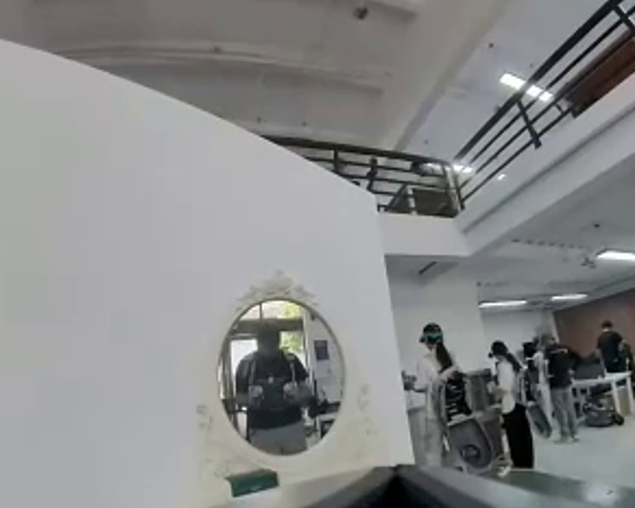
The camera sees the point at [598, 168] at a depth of 1.70 m.
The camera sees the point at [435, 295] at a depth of 3.94 m.
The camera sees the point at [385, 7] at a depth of 3.86 m.
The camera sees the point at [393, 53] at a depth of 4.48 m.
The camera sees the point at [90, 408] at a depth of 0.95 m.
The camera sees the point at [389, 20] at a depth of 4.02 m.
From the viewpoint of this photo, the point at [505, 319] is 4.70 m away.
